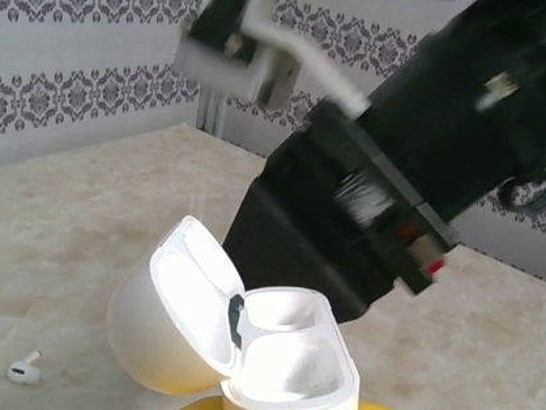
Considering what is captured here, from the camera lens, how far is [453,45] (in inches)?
6.72

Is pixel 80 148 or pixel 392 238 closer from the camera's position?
pixel 392 238

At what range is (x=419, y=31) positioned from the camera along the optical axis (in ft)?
2.459

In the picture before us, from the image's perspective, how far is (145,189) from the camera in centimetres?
67.7

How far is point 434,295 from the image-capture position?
581 millimetres

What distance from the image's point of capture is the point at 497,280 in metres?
0.643

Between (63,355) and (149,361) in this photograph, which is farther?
(63,355)

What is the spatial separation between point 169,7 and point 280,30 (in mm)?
699

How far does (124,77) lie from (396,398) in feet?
2.011

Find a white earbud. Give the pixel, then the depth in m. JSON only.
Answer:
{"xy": [25, 371], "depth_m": 0.361}

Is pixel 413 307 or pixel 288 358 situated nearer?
pixel 288 358

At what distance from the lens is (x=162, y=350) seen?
0.069 meters

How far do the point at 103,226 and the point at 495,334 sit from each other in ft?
1.455

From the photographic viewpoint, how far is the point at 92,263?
511 millimetres

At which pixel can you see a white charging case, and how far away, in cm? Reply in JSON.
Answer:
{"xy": [277, 387], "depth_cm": 7.6}

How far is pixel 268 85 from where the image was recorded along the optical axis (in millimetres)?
194

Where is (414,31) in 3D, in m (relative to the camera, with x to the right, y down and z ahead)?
(0.205, -0.248, 0.754)

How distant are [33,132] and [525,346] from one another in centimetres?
65.9

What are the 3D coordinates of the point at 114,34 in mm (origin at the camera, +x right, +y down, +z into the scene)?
(-225, -240, 754)
